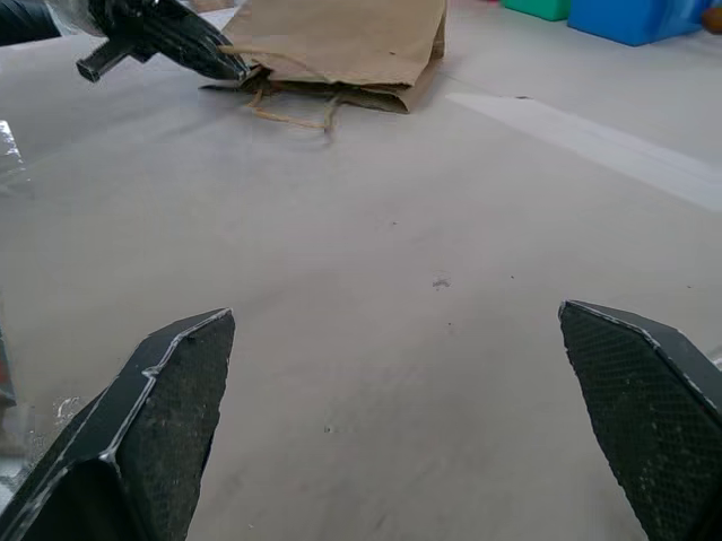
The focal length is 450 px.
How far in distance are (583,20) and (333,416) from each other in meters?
0.508

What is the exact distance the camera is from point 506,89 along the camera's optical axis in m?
0.351

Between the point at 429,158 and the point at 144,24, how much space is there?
225mm

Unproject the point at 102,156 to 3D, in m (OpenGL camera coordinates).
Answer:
(-0.176, 0.078, -0.297)

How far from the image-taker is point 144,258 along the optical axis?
0.718 ft

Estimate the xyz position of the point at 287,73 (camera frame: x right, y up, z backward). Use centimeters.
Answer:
(-5.8, 15.7, -35.2)

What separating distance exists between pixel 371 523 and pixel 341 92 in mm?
310

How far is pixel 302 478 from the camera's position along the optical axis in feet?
0.455

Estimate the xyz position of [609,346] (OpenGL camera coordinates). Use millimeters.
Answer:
(46, -14, -82)

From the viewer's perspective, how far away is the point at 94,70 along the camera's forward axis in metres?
0.302

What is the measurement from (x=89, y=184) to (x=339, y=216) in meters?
0.161

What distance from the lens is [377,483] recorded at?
13.8 cm

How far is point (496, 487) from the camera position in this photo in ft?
0.441

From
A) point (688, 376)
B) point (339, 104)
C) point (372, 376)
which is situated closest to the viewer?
point (688, 376)

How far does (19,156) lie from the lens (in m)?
0.300

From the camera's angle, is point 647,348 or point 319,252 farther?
point 319,252

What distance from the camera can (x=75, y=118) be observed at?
0.341m

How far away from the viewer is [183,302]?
19.6 cm

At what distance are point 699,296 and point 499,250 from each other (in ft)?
0.280

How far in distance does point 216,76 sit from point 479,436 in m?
0.327

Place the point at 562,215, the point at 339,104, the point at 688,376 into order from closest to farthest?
the point at 688,376, the point at 562,215, the point at 339,104

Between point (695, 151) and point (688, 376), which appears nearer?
point (688, 376)
